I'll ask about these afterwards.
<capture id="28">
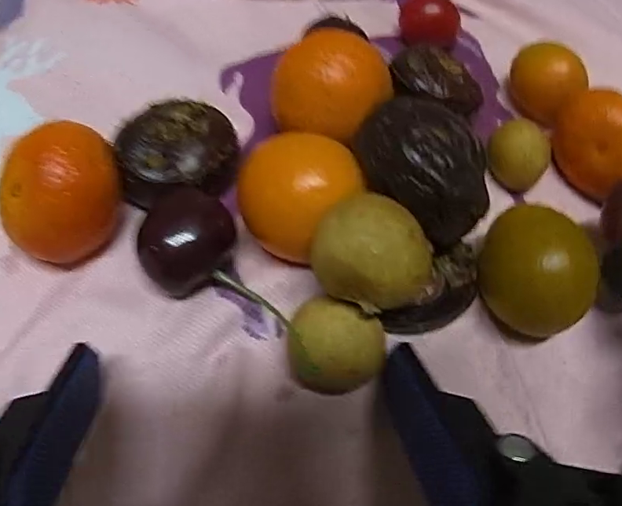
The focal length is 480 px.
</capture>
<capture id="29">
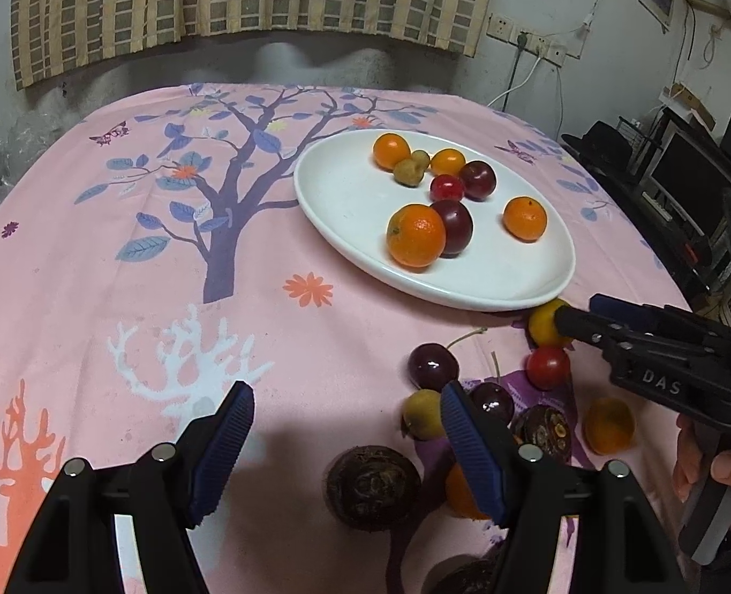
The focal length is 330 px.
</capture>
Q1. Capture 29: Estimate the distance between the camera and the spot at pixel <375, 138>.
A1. roughly 33.4 centimeters

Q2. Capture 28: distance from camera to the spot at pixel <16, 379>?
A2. roughly 11.6 centimeters

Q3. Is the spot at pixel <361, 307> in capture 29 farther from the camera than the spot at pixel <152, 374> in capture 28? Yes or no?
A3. yes

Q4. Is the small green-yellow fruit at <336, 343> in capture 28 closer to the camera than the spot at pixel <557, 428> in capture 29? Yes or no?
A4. yes

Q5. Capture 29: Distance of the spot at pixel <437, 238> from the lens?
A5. roughly 21.6 centimeters

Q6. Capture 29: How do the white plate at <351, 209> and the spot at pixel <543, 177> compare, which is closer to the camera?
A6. the white plate at <351, 209>

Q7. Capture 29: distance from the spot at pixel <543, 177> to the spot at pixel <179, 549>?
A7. roughly 53.2 centimeters

